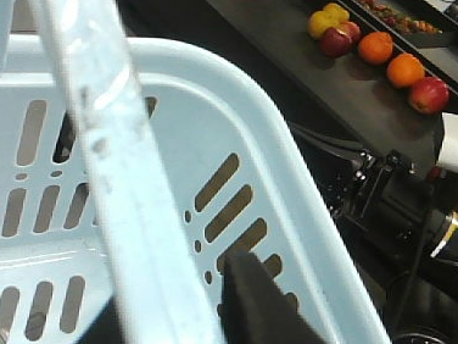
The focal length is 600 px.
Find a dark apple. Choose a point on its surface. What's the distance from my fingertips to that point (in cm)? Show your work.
Where the fingertips would meet: pixel (194, 293), depth ≈ 12.0 cm
Dark apple: pixel (429, 94), depth ≈ 151.4 cm
Forward = object depth − fingertip depth = 151.4 − 12.0 = 139.4 cm
Right of the fingertips ≈ 59.3 cm
Down from the fingertips ≈ -15.3 cm
Distance = √(forward² + right² + down²) = √(139.4² + 59.3² + (-15.3)²) = 152.3 cm
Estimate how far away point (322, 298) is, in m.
0.23
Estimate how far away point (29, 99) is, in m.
0.24
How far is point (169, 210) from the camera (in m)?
0.09
